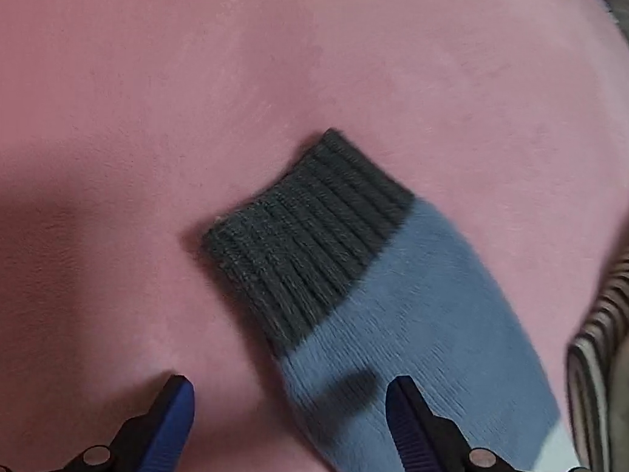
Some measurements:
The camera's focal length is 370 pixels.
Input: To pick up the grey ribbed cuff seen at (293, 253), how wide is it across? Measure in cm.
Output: 5.0 cm
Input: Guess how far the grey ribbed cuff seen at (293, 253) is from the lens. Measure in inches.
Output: 5.5 in
